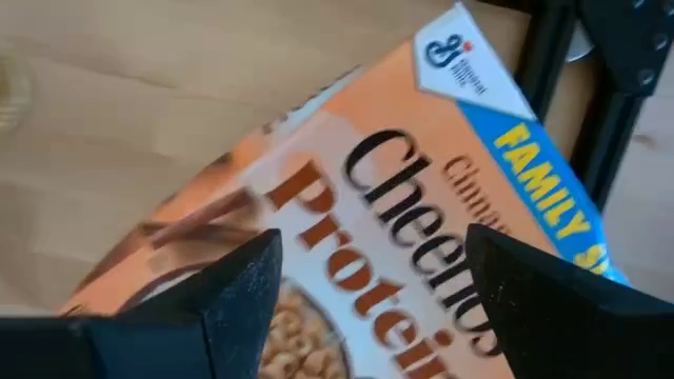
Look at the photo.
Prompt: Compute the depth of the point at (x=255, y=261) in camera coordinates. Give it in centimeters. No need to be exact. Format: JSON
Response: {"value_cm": 8}

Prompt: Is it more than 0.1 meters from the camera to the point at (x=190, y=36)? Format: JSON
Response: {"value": true}

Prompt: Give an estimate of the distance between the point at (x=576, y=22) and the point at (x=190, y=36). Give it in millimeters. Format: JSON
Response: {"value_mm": 245}

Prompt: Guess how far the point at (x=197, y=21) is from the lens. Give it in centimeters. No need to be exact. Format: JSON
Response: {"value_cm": 23}

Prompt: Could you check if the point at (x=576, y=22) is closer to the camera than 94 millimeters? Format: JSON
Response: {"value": false}

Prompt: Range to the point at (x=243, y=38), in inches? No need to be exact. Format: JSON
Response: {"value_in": 9}

